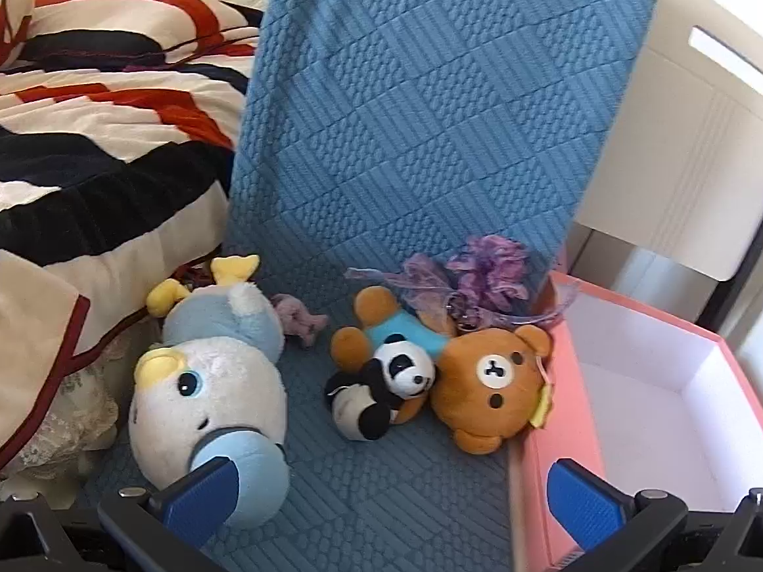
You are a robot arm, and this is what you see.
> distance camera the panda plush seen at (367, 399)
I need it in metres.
0.460 m
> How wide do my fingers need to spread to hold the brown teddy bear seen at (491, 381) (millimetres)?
103 mm
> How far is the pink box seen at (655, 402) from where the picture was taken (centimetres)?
61.9 cm
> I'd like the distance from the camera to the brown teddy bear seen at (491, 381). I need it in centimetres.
47.4 cm
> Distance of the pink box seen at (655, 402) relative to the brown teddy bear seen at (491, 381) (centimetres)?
30.9 cm
